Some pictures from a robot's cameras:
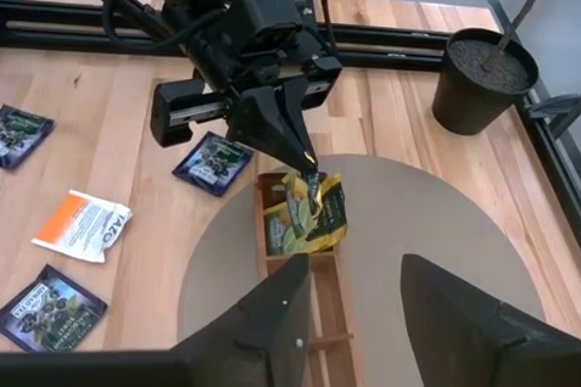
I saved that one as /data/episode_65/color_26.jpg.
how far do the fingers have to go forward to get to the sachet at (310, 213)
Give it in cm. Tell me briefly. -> Close to 23.7 cm.
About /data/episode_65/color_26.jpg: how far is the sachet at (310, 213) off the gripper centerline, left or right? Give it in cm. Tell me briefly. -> Probably 2.3 cm left.
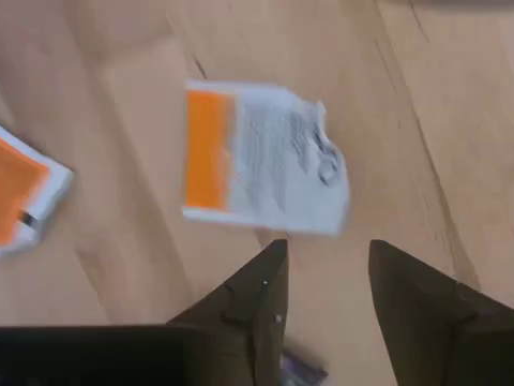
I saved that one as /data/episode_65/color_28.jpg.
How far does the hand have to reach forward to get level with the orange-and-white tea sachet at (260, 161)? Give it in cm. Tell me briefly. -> Roughly 6.0 cm ahead of the tips.
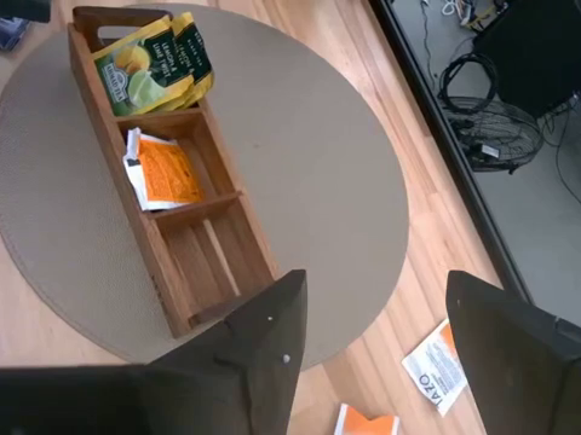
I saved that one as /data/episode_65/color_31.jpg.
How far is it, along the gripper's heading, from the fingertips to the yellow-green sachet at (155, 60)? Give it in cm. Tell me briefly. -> The yellow-green sachet at (155, 60): 23.0 cm.
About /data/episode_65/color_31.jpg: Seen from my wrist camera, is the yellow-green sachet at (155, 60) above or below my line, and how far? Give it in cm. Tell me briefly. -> Around 6.5 cm up, I think.
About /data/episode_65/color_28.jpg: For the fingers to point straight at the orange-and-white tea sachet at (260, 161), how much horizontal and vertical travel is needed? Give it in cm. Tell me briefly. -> 2.9 cm left and 1.4 cm up, roughly.
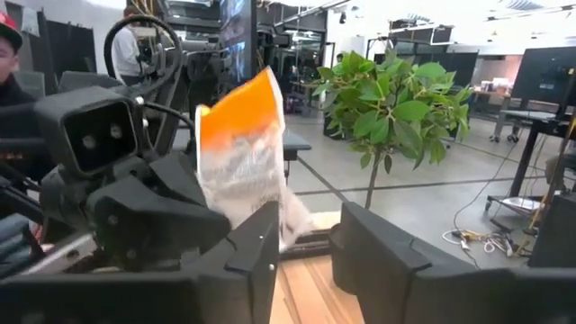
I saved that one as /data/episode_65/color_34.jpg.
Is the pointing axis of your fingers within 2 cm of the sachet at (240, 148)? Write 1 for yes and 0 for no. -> 0
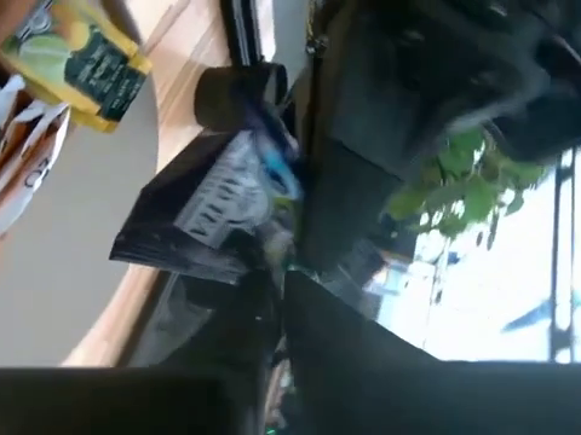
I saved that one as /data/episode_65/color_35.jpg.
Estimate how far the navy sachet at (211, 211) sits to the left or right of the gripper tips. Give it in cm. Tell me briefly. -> About 1.9 cm left.
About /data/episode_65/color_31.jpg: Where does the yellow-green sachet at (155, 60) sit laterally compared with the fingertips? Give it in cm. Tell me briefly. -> It's 15.8 cm left.
